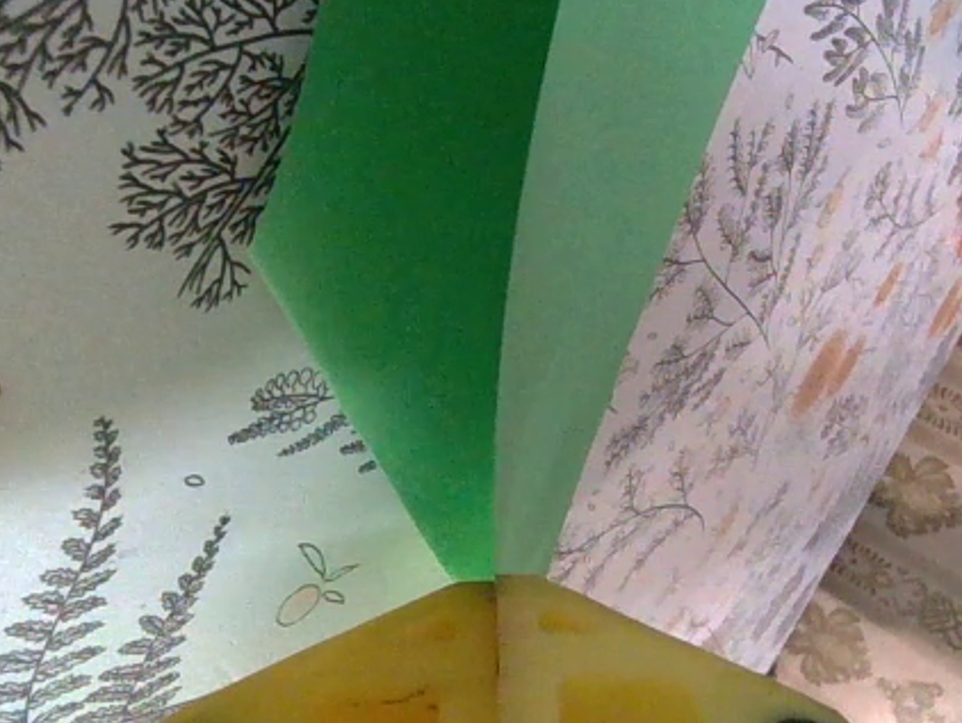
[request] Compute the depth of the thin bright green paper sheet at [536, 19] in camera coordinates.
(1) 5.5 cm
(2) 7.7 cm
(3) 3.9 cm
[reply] 2
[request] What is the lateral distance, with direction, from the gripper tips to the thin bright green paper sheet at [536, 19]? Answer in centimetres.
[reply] 0.3 cm to the right
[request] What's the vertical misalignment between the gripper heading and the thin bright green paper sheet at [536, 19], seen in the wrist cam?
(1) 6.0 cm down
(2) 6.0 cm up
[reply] 2
